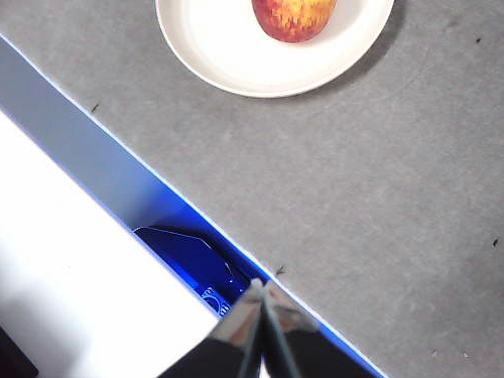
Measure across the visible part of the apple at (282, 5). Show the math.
True size ≈ 6.3 cm
Endpoints: (252, 5), (335, 5)
Size in pixels = 335 - 252 = 83 px
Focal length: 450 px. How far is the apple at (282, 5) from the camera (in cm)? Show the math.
Depth = focal length * true size / size in pixels = 450 * 6.3 / 83 = 34.2 cm
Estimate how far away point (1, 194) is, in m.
0.393
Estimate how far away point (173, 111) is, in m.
0.395
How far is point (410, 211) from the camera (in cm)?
35.3
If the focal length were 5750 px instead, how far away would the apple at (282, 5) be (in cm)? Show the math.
Depth = focal length * true size / size in pixels = 5750 * 6.3 / 83 = 436.4 cm
